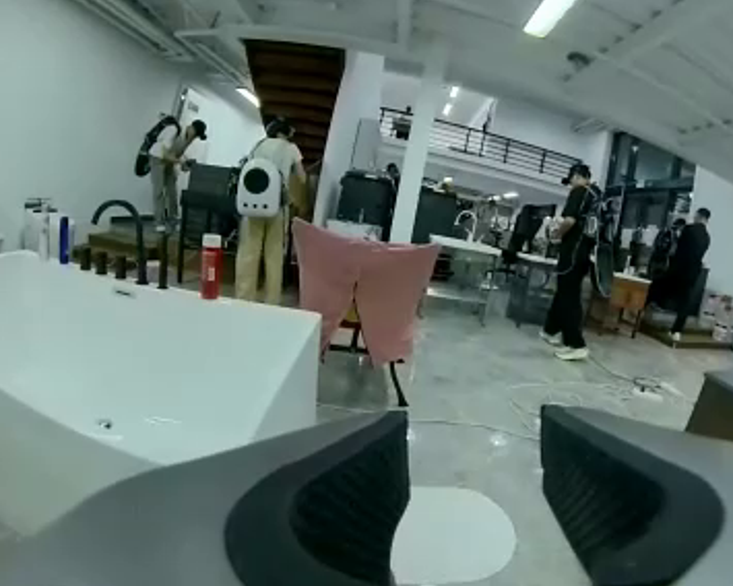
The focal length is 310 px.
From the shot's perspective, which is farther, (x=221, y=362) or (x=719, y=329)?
(x=719, y=329)

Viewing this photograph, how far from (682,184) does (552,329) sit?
422.3 cm

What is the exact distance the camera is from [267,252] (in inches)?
103.35

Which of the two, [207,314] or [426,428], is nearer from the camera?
[207,314]

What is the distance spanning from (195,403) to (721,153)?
230.69 inches

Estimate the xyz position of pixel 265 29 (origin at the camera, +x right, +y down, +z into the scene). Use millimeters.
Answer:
(-1261, -2655, 2739)

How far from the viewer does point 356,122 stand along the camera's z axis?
3762 mm

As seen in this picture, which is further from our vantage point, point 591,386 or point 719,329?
point 719,329

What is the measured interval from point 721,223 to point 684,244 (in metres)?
2.10

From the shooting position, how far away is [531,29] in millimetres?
1600

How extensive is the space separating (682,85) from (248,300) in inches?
177.32

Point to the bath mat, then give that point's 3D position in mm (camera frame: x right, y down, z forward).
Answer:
(449, 539), at (200, 780, 830)

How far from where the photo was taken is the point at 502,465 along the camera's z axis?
1.14 meters

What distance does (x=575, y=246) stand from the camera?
2218mm

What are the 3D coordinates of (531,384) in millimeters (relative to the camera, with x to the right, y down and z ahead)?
(1047, 638, 1823)

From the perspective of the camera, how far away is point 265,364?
0.75m

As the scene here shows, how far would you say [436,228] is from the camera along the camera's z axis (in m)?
3.32

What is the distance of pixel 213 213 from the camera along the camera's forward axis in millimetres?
3163
